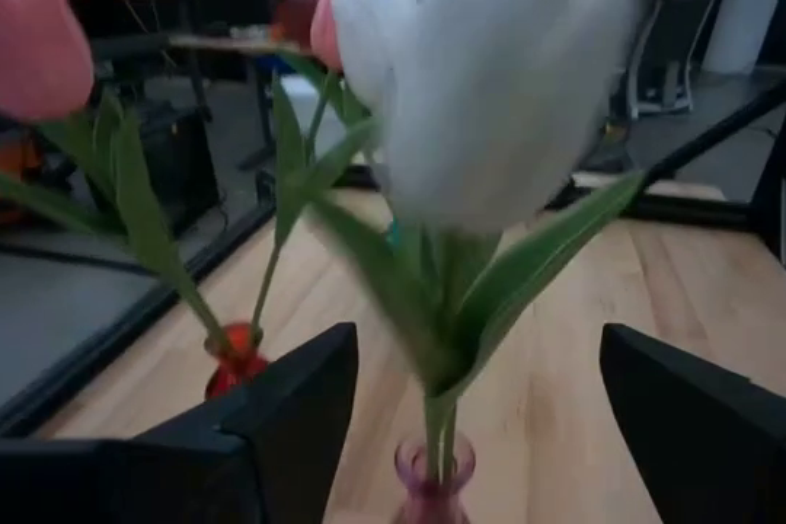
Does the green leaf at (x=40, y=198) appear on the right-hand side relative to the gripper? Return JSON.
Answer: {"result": false}
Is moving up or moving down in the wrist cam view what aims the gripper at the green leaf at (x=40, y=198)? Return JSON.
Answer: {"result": "up"}
